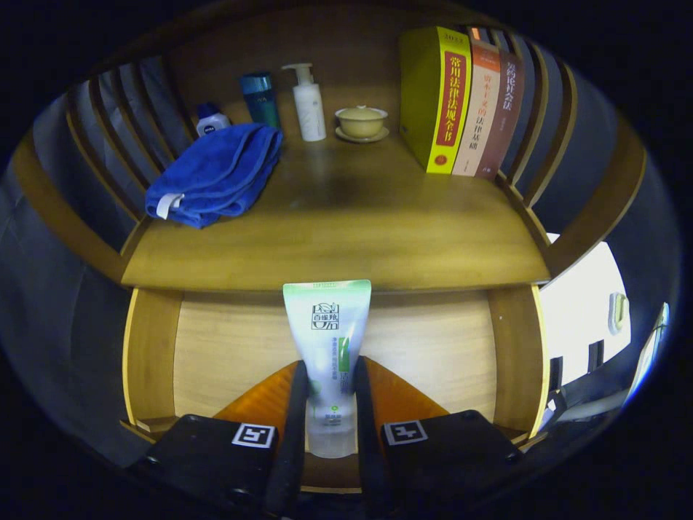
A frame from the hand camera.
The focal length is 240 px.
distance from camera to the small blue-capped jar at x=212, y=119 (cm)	33.7
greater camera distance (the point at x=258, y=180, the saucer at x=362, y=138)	saucer at x=362, y=138
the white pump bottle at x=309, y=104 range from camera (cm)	34.3
